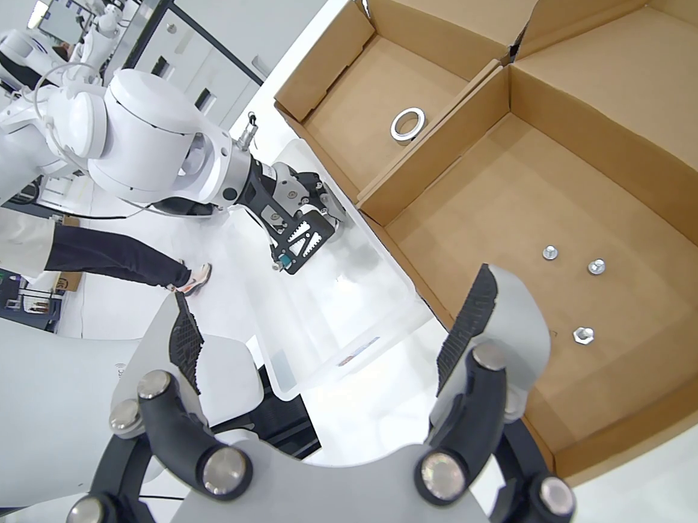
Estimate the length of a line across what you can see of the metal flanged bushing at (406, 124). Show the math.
Physical span ≈ 5.3 cm
Edge pixels: (393, 138), (422, 109)
Span in pixels = √((422 − 393)² + (138 − 109)²) = 41 px
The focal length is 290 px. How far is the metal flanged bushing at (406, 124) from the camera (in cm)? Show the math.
Depth = focal length × physical span / span in pixels = 290 × 5.3 / 41 = 37.5 cm
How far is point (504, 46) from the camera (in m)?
0.288
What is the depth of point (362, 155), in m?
0.449
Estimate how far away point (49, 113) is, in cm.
25.8
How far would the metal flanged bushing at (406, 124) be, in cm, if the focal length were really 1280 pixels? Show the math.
Depth = focal length × physical span / span in pixels = 1280 × 5.3 / 41 = 165.5 cm
